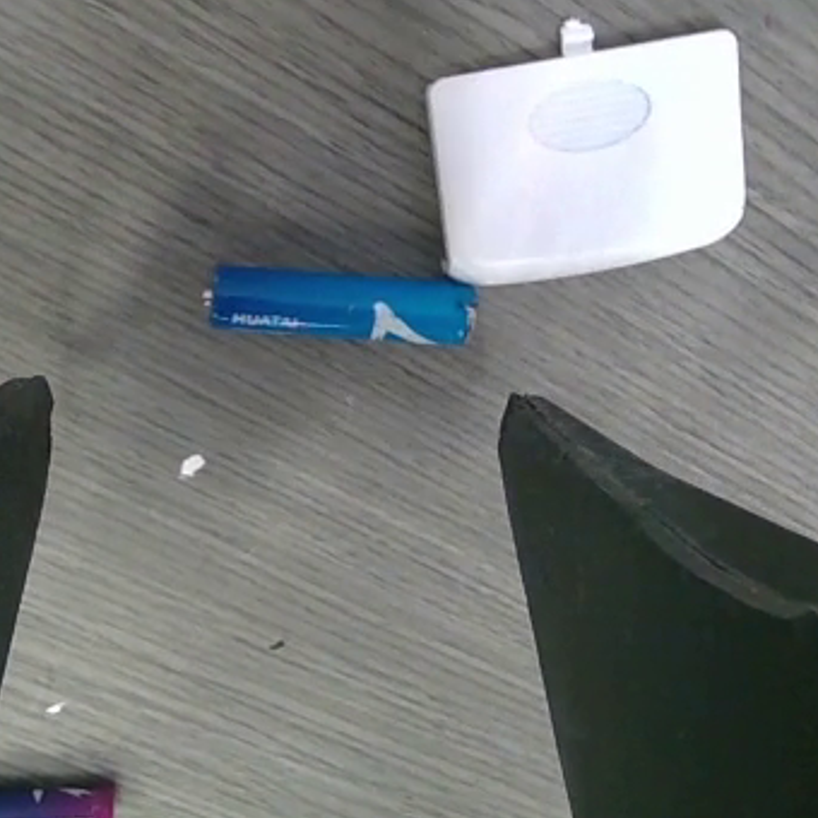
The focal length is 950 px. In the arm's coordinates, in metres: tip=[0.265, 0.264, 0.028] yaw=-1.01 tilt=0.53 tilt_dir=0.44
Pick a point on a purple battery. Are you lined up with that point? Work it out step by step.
Purple battery: at (10, 814)
Where the gripper would land: (268, 374)
Offset right in the image ≈ -0.052 m
Offset up in the image ≈ -0.094 m
Image right, in the arm's axes = (cos(yaw), sin(yaw)) = (cos(-1.01), sin(-1.01)) = (0.532, -0.847)
Image up, in the arm's axes = (-sin(yaw), cos(yaw)) = (0.847, 0.532)
Move = offset right × image right + offset up × image up = -0.052 × (0.532, -0.847) + (-0.094) × (0.847, 0.532) = (-0.107, -0.006) m
Target = tip + move = (0.265, 0.264) + (-0.107, -0.006) = (0.158, 0.258) m
Length of the move = √((-0.107)² + (-0.006)²) = 0.107 m
Lined up (within 0.02 m)? 0.107 ≥ 0.02, so no
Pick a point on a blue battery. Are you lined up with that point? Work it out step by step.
Blue battery: at (277, 301)
Where the gripper would land: (268, 374)
Offset right in the image ≈ 0.001 m
Offset up in the image ≈ 0.016 m
Image right, in the arm's axes = (cos(yaw), sin(yaw)) = (cos(-1.01), sin(-1.01)) = (0.532, -0.847)
Image up, in the arm's axes = (-sin(yaw), cos(yaw)) = (0.847, 0.532)
Move = offset right × image right + offset up × image up = 0.001 × (0.532, -0.847) + 0.016 × (0.847, 0.532) = (0.014, 0.008) m
Target = tip + move = (0.265, 0.264) + (0.014, 0.008) = (0.279, 0.272) m
Length of the move = √(0.014² + 0.008²) = 0.016 m
Lined up (within 0.02 m)? 0.016 < 0.02, so yes
